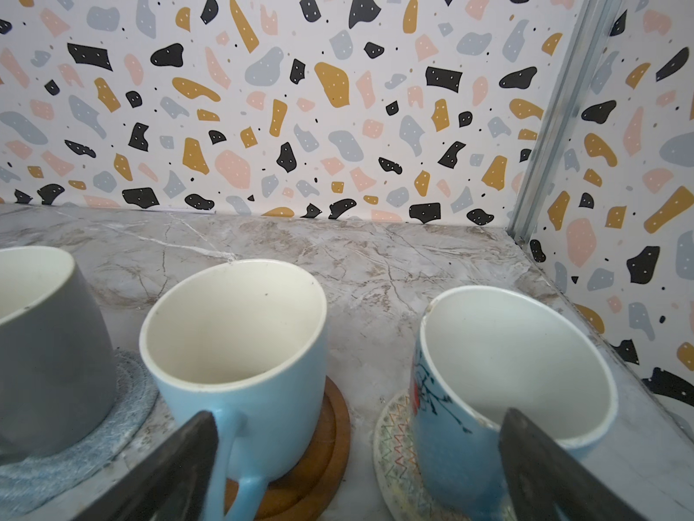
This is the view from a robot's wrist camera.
Between the point at (247, 132) and the point at (580, 406), which is at greater depth? -> The point at (247, 132)
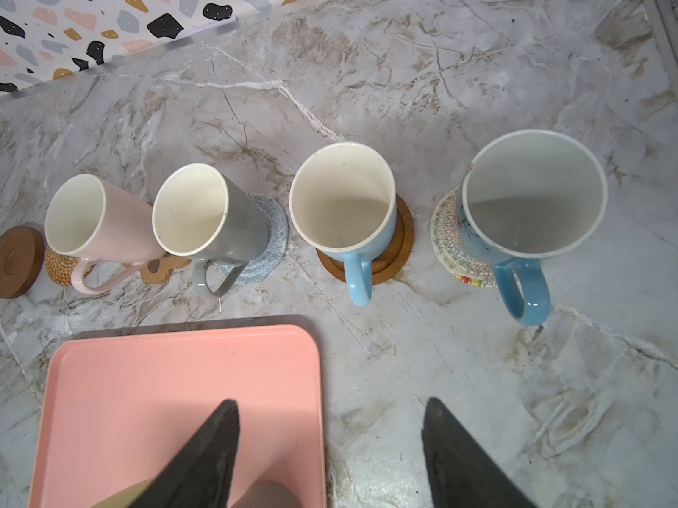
Between the point at (466, 349) and the point at (257, 258), which is at greater depth? -> The point at (257, 258)
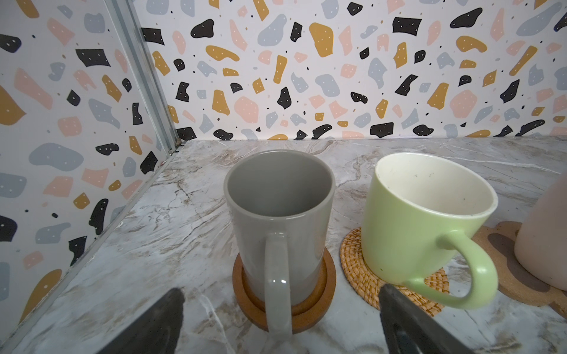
Between the point at (125, 249) and the point at (303, 43), which is at greater depth? -> The point at (303, 43)
